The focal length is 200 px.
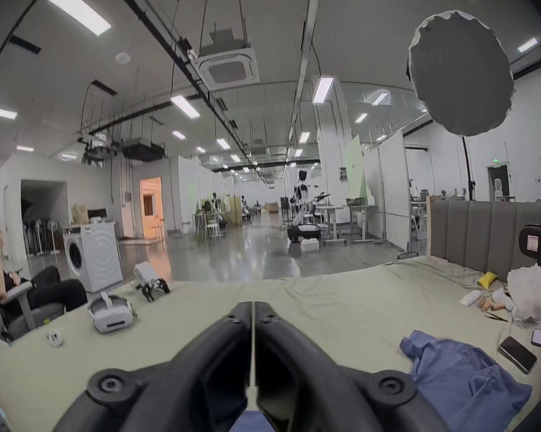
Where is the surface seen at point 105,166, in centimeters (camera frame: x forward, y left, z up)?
(573.6, 628.0, 194.1)

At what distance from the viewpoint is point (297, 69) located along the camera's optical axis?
15.976ft

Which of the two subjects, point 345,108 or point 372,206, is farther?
point 345,108

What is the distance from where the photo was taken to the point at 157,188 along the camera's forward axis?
6607mm

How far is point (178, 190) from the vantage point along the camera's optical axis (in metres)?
6.524

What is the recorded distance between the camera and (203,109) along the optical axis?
597.8 cm

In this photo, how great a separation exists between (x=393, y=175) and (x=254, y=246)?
311.6 cm

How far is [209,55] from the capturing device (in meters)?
2.326

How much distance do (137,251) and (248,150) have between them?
218.52 inches

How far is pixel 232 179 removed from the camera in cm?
750.6

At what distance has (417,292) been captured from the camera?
0.671 metres

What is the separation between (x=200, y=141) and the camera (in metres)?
7.382

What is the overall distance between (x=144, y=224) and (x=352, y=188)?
6.778 meters

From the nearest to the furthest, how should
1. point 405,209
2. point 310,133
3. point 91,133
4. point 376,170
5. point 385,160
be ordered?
point 405,209 → point 385,160 → point 376,170 → point 91,133 → point 310,133

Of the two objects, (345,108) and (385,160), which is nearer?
(385,160)

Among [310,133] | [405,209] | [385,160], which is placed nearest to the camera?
[405,209]

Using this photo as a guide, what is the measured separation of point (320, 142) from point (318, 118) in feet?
2.623

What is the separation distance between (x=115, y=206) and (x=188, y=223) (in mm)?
2992

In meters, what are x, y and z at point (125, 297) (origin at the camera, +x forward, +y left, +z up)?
(0.799, 0.748, -0.432)

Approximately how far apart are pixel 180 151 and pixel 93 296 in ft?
22.299

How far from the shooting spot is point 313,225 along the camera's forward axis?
4262mm

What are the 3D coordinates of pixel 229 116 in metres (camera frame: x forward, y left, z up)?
(7.146, 1.563, 3.943)

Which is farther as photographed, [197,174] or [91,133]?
[197,174]
